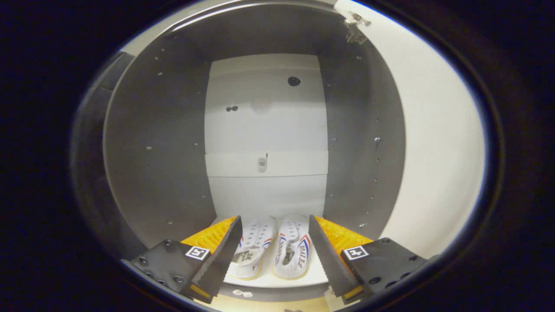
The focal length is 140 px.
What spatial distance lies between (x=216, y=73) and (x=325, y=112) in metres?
0.373

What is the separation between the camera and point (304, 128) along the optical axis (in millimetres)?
367

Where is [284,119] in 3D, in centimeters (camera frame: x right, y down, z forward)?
(0.8, -12.8, 36.4)

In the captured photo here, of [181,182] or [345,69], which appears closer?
[345,69]

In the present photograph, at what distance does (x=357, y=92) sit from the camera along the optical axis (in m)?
0.193

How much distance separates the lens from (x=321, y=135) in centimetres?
36.9

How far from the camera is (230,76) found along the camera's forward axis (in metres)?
0.341

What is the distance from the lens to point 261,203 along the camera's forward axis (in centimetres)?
39.0

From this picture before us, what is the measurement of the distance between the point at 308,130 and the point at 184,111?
318 mm

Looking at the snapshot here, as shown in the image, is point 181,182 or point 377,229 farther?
point 181,182

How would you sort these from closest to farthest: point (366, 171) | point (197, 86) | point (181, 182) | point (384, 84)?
point (384, 84), point (366, 171), point (181, 182), point (197, 86)

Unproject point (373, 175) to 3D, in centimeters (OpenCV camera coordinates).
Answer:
(13.7, 2.3, 17.7)

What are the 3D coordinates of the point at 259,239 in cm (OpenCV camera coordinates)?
(-4.6, 19.1, 25.9)

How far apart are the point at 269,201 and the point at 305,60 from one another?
1.694ft

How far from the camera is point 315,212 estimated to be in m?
0.399

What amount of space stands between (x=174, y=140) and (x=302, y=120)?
31.6cm

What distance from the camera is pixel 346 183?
0.268 metres

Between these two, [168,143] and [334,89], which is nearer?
[168,143]

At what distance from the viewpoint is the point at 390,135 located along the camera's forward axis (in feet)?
0.442

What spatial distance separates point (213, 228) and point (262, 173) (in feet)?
0.892

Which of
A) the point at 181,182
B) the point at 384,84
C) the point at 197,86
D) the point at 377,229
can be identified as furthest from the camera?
the point at 197,86

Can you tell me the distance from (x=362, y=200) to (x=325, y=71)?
1.257 ft

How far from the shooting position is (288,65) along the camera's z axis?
34.2 centimetres
